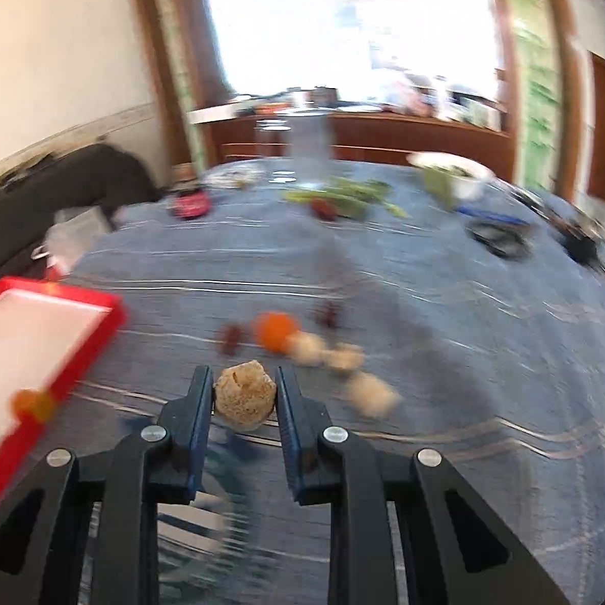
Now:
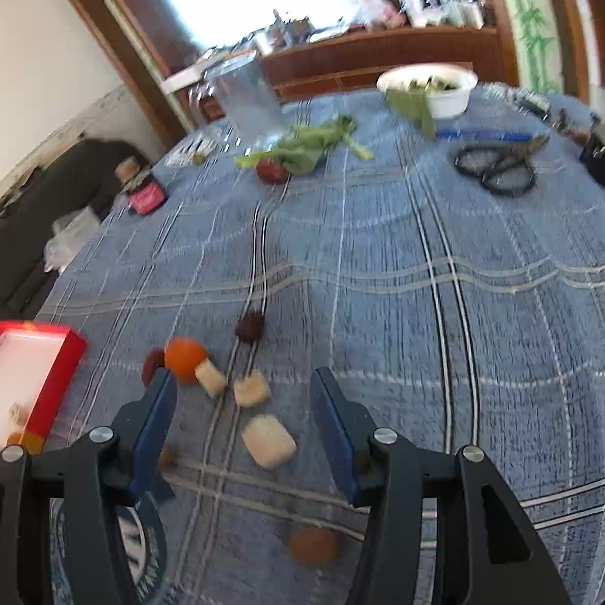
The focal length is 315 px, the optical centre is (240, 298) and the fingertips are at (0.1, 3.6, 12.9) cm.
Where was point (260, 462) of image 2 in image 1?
[362, 412]
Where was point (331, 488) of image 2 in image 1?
[423, 431]
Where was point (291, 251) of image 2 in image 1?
[360, 265]
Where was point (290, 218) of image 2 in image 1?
[349, 244]
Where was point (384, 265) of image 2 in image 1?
[430, 286]
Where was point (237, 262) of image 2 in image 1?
[302, 268]
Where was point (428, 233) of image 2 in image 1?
[458, 271]
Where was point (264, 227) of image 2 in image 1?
[325, 248]
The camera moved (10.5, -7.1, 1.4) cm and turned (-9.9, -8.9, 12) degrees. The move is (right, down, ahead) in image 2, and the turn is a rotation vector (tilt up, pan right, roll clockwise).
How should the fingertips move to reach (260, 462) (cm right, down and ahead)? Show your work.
In image 1: (362, 412)
Lens distortion: too large to triangulate
Estimated depth ≈ 15.3 cm
Right of the camera ≈ 1.1 cm
Down from the camera ≈ 8.8 cm
Offset = (right, down, depth) − fingertips = (1.1, 8.8, 15.3) − (0.1, 3.6, 12.9) = (1.0, 5.2, 2.4) cm
If I closed now, would that point be between the fingertips? no
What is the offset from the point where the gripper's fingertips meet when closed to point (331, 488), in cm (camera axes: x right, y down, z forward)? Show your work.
In image 1: (423, 431)
Lens distortion: too large to triangulate
Estimated depth ≈ 14.1 cm
Right of the camera ≈ 4.9 cm
Down from the camera ≈ 10.2 cm
Offset = (right, down, depth) − fingertips = (4.9, 10.2, 14.1) − (0.1, 3.6, 12.9) = (4.8, 6.6, 1.2) cm
If I closed now, would that point be between the fingertips? no
